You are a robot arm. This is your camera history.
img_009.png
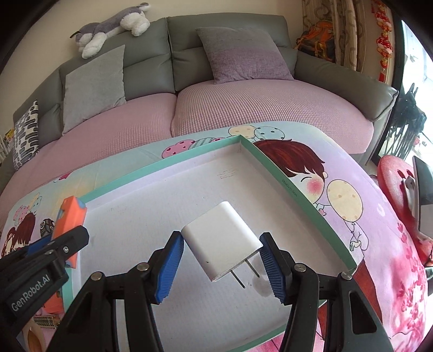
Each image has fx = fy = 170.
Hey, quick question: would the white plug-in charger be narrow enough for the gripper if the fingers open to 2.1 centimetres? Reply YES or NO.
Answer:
NO
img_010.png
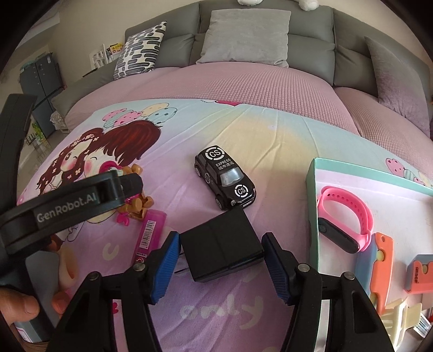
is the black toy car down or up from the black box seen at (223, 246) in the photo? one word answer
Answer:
up
